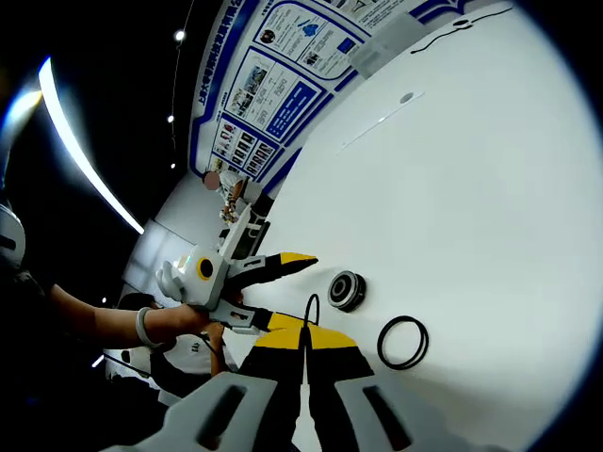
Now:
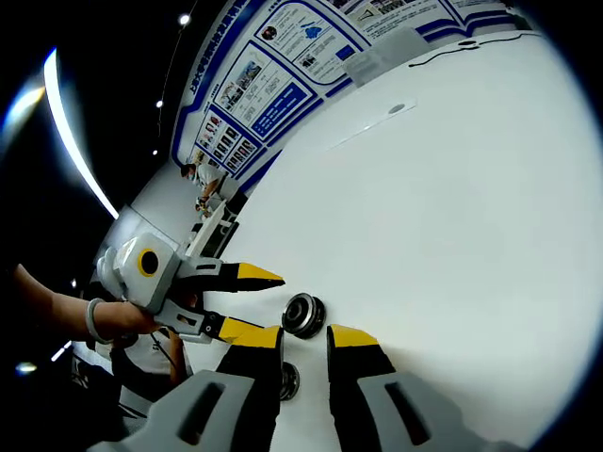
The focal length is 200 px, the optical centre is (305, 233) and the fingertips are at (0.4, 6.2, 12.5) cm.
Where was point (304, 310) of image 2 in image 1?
[348, 286]
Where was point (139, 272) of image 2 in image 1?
[199, 277]
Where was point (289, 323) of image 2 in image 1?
[334, 298]
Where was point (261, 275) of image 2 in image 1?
[300, 257]
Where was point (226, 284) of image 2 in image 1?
[272, 273]
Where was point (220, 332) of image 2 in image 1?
[268, 325]
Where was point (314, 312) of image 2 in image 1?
[356, 287]
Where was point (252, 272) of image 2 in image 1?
[292, 257]
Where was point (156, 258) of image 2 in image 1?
[211, 264]
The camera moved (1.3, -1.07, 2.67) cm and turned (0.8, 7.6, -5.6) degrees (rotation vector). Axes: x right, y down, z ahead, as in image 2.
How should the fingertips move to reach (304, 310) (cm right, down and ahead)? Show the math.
Same point in image 1: (348, 286)
Lens distortion: too large to triangulate
Depth by eye ≈ 16.8 cm
Right of the camera ≈ 0.0 cm
Down from the camera ≈ 6.9 cm
From the fingertips = (right, down, depth) - fingertips = (0.0, 6.9, 16.8) - (0.4, 6.2, 12.5) = (-0.4, 0.7, 4.3) cm
Between the fingers? no
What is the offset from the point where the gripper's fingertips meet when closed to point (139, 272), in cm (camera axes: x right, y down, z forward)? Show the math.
Same point in image 1: (199, 277)
Lens distortion: too large to triangulate
Depth by eye ≈ 13.6 cm
Right of the camera ≈ -15.4 cm
Down from the camera ≈ 3.7 cm
From the fingertips = (right, down, depth) - fingertips = (-15.4, 3.7, 13.6) - (0.4, 6.2, 12.5) = (-15.8, -2.5, 1.1) cm
Between the fingers? no
